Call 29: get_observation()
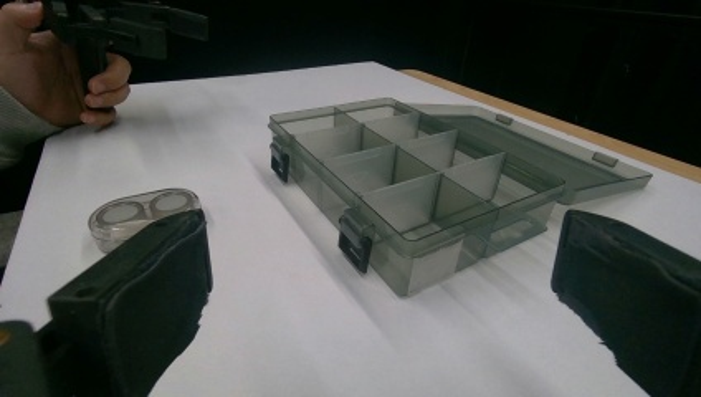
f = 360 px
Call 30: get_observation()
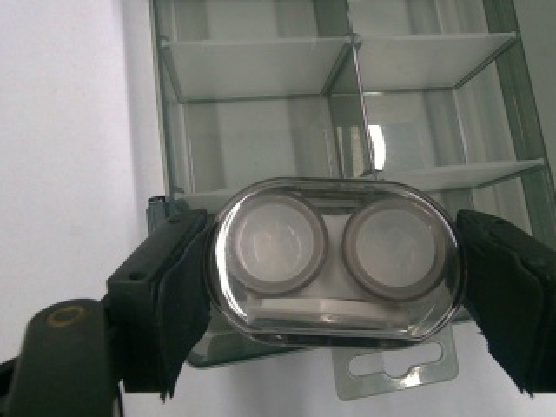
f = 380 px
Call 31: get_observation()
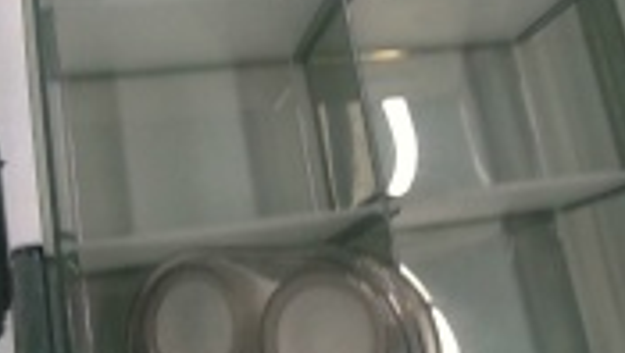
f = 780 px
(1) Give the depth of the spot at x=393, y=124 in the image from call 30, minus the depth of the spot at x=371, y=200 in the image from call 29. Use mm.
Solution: -42 millimetres
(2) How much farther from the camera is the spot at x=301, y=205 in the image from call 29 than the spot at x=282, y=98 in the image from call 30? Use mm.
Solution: 107 millimetres
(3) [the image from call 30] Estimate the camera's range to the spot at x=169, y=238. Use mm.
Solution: 79 millimetres
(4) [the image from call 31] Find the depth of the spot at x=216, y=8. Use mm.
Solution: 163 millimetres
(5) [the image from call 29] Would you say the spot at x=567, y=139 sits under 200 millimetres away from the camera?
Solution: no
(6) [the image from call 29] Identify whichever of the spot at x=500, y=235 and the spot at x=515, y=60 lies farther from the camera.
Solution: the spot at x=515, y=60
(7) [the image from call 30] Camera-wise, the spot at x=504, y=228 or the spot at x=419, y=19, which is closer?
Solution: the spot at x=504, y=228
